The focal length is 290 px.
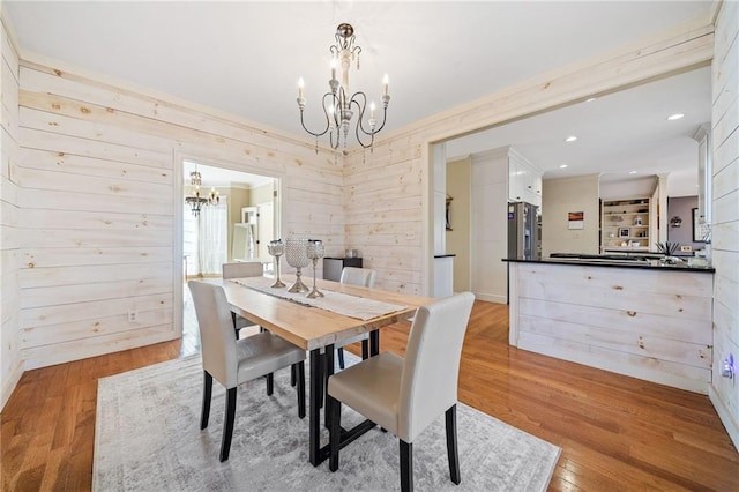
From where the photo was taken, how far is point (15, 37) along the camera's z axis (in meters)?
2.11

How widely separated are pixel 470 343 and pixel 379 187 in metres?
2.30

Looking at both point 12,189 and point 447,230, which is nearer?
point 12,189

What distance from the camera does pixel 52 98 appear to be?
243cm

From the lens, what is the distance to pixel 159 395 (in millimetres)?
2006

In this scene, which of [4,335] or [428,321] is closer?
[428,321]

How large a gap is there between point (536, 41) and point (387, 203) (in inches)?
90.2

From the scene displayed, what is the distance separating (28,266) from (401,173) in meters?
3.64

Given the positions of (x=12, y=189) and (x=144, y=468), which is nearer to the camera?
(x=144, y=468)

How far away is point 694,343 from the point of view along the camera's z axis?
204cm

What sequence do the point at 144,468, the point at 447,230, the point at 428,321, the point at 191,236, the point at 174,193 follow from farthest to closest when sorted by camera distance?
the point at 191,236, the point at 447,230, the point at 174,193, the point at 144,468, the point at 428,321

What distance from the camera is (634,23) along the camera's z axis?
1972 mm

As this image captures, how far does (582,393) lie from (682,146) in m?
4.90

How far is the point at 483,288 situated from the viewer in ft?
16.6

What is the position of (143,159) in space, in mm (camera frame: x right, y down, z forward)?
(-2191, -835, 2857)

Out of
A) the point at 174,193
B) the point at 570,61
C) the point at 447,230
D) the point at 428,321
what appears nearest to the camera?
the point at 428,321

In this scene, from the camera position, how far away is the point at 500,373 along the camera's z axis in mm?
2340

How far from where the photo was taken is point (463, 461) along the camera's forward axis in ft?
4.68

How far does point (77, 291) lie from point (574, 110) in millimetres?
5253

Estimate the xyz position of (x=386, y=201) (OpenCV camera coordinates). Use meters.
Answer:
(0.23, -0.61, 4.02)

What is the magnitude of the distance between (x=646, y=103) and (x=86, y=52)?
5216 mm

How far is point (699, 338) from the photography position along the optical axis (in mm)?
2023

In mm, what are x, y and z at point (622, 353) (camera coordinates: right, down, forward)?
(1986, 846, 2307)
